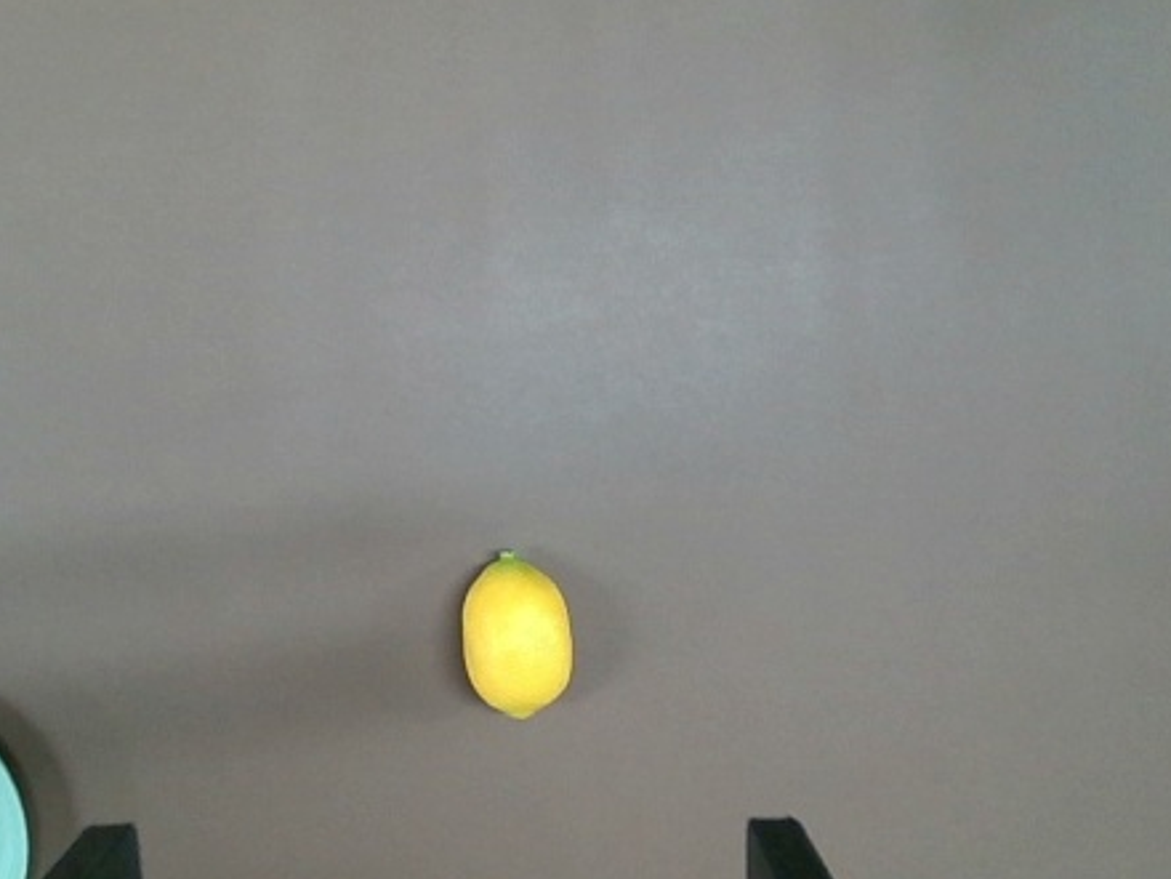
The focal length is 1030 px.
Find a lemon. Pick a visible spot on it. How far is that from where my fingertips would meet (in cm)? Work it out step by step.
Where the fingertips would meet: pixel (447, 835), depth: about 16.4 cm
Lemon: pixel (517, 635), depth: about 55.1 cm
Forward = object depth - fingertip depth = 55.1 - 16.4 = 38.7 cm
Right of the fingertips: about 1.2 cm
Down from the fingertips: about 3.4 cm
Total distance = sqrt(forward^2 + right^2 + down^2) = sqrt(38.7^2 + 1.2^2 + 3.4^2) = 38.9 cm
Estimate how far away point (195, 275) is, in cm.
58.8
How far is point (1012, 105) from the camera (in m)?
0.599
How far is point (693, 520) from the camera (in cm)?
60.9
